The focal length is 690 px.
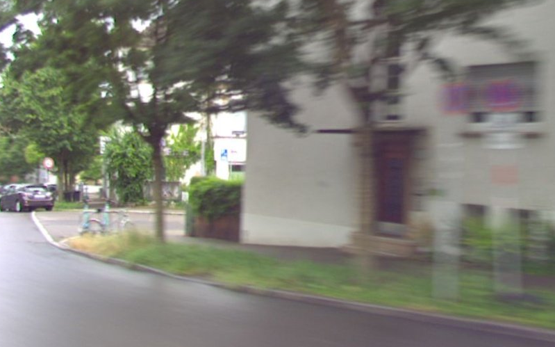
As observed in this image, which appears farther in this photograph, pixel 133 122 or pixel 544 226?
pixel 133 122

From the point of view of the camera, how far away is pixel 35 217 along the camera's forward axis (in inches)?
1322

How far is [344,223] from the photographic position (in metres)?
16.2

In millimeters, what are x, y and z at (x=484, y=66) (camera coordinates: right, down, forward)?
(4111, -2067, 13499)

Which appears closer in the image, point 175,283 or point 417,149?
point 175,283

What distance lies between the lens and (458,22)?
29.1ft

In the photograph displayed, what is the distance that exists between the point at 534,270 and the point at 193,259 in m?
6.19

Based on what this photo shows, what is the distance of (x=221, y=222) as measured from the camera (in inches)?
796

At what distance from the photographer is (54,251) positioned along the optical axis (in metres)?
18.2

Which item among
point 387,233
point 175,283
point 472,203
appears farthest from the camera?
point 387,233

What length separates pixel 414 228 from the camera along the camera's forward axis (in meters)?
14.1

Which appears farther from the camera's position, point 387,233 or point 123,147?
point 123,147

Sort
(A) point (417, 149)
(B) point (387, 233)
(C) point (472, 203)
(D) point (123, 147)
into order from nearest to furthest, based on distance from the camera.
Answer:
(C) point (472, 203) → (A) point (417, 149) → (B) point (387, 233) → (D) point (123, 147)

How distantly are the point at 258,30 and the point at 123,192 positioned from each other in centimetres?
3048

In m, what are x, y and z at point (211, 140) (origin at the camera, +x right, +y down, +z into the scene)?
(-3.98, -1.93, 42.90)

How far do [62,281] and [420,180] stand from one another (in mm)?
7320

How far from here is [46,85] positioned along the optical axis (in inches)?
1606

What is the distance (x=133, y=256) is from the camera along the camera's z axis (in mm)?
14163

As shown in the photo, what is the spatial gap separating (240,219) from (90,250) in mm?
4445

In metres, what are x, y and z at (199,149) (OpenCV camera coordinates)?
(-4.72, -1.40, 42.61)

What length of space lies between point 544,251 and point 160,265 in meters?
7.22

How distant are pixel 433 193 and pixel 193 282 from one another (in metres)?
5.51

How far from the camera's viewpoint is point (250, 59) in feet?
37.9
